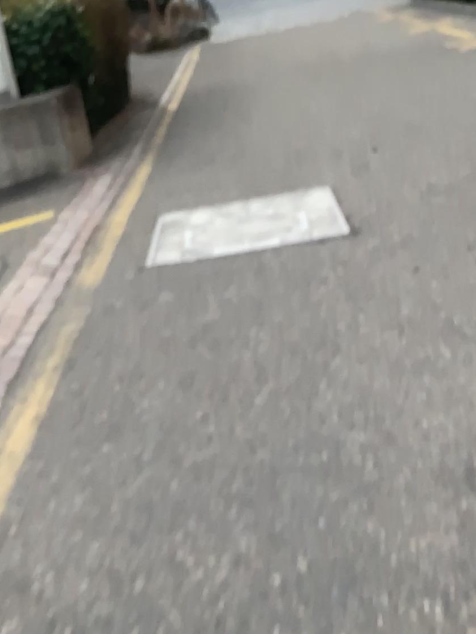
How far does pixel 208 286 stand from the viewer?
435 cm

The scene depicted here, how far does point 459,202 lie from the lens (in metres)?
4.91

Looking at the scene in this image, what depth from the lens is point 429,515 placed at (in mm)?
2366

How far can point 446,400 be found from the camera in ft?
9.61

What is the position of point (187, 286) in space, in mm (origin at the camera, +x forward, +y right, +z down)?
(4394, -242, -146)

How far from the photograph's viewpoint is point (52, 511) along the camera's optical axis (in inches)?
106

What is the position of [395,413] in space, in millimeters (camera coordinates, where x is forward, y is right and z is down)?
(2908, 494, 305)

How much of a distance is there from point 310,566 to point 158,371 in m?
1.45

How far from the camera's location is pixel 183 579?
2.29 m

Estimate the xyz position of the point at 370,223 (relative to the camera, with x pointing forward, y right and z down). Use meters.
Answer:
(4.82, 0.69, -0.49)

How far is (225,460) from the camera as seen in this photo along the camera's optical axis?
9.24 feet

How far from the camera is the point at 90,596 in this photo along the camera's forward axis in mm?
2283

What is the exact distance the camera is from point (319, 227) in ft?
16.0
